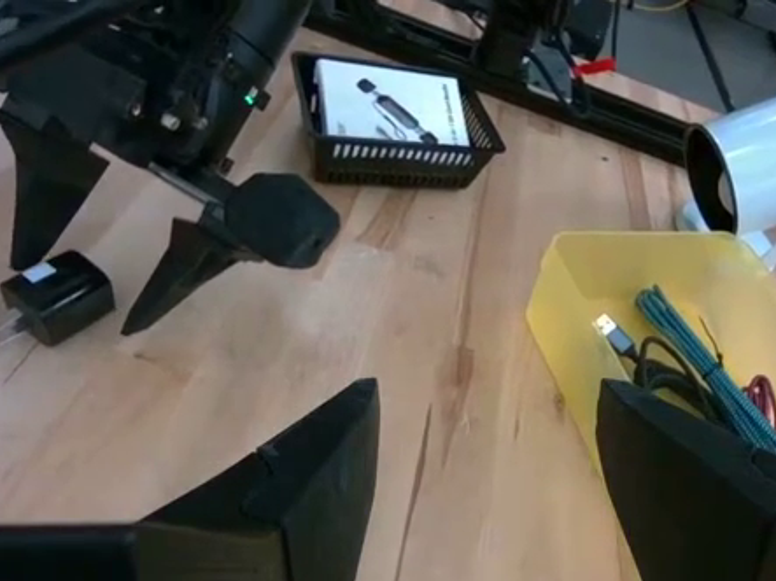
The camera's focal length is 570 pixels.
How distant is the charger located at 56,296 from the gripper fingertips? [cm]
26.8cm

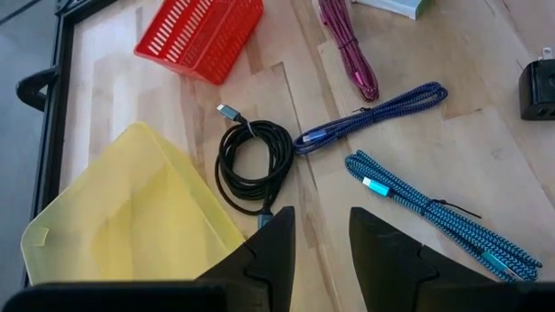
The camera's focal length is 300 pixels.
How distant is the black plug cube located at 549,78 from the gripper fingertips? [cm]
23.4cm

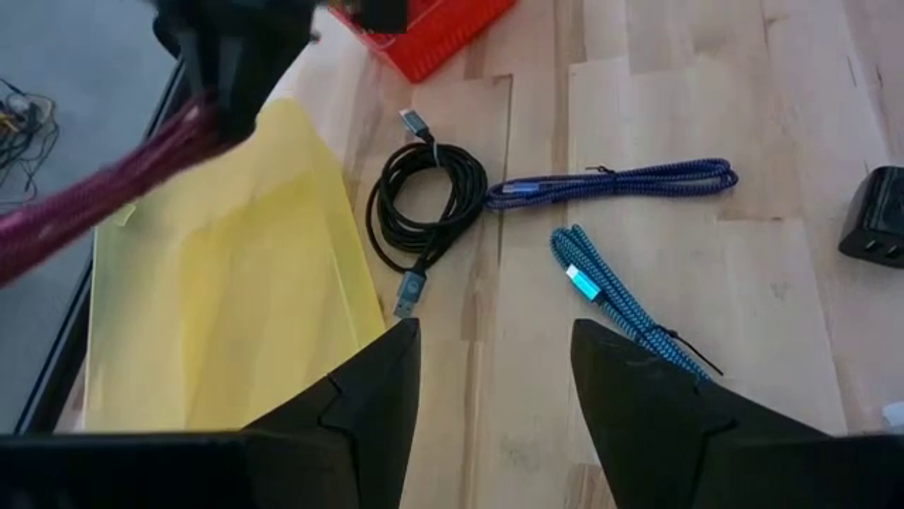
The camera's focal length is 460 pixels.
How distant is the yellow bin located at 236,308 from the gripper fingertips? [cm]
31.2cm

